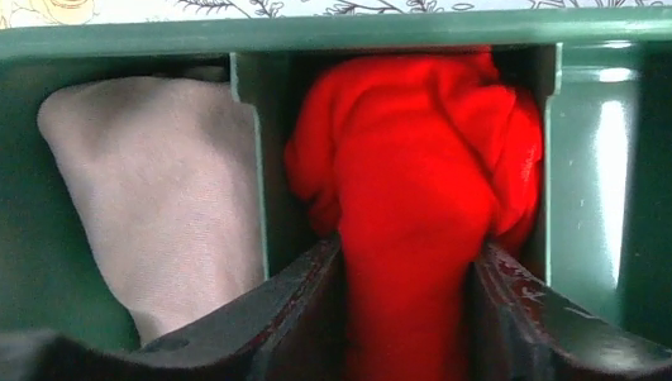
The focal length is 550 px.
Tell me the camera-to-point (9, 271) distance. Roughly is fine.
135 millimetres

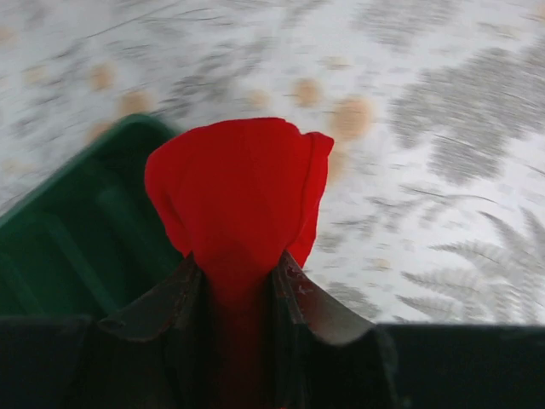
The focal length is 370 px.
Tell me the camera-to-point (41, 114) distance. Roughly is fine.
316 millimetres

